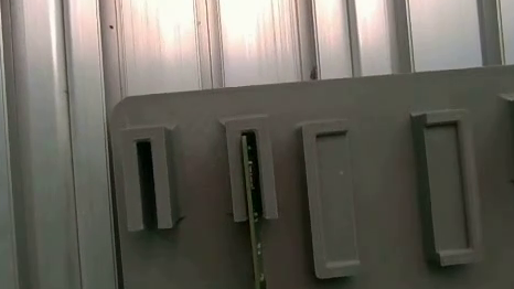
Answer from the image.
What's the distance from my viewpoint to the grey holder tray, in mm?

About 173mm.

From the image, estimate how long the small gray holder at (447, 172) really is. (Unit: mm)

About 58mm.

